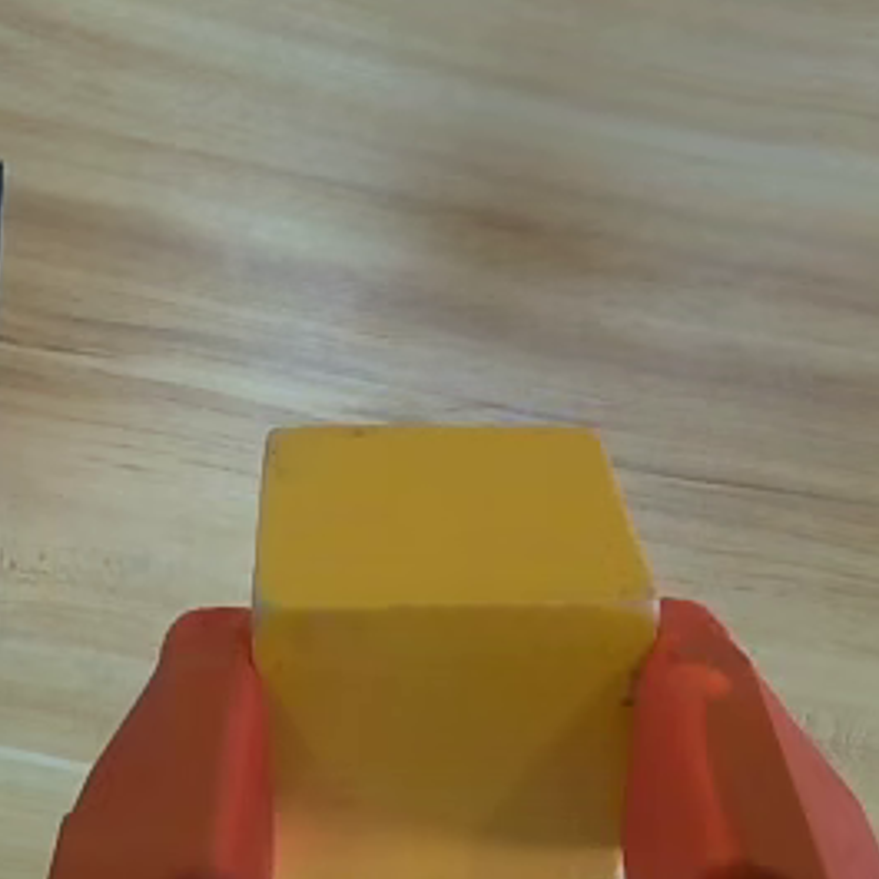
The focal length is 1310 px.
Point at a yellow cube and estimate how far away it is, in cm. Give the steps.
Position in the image: (459, 615)
Edge pixels: (260, 668), (635, 668)
Span in the image = 635 − 260 = 375 px
Actual span ≈ 3.8 cm
Depth = focal length × actual span ÷ span in the image = 1310 × 3.8 ÷ 375 = 13.3 cm
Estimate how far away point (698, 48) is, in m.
0.229
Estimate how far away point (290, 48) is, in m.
0.235
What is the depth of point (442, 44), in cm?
23.3
